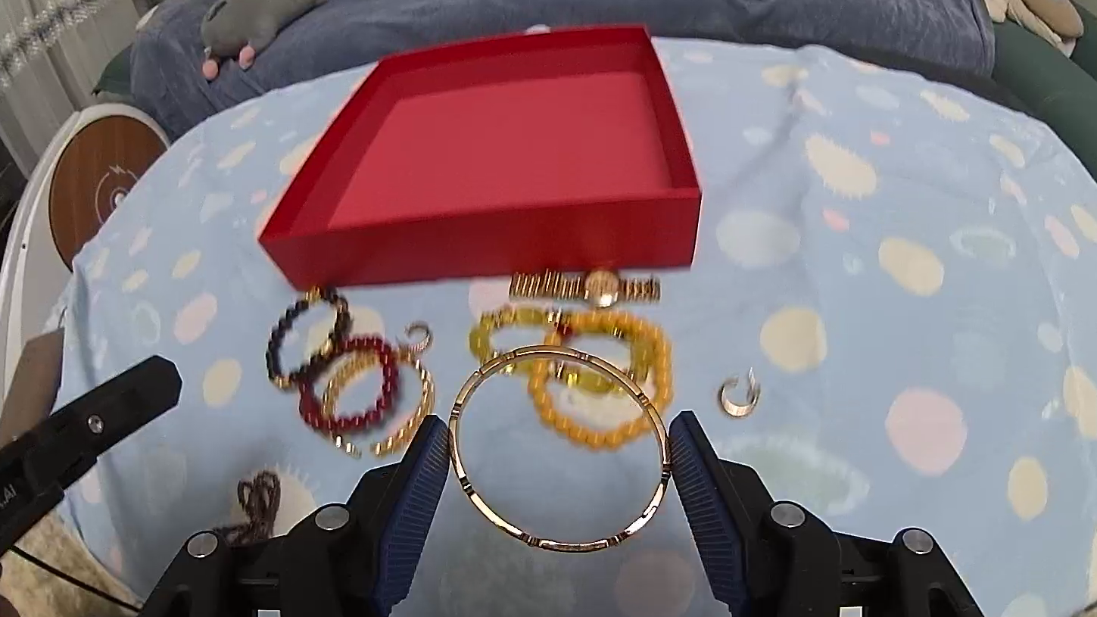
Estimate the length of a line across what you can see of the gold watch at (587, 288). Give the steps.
Real span ~ 7.6 cm
Edge pixels: (510, 288), (659, 288)
Span in pixels = 659 - 510 = 149 px
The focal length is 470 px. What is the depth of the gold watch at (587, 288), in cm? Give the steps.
Depth = focal length * real span / span in pixels = 470 * 7.6 / 149 = 24.0 cm
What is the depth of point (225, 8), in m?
0.771
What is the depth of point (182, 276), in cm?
30.0
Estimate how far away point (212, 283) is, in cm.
28.7
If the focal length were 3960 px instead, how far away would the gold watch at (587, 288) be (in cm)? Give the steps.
Depth = focal length * real span / span in pixels = 3960 * 7.6 / 149 = 202.0 cm
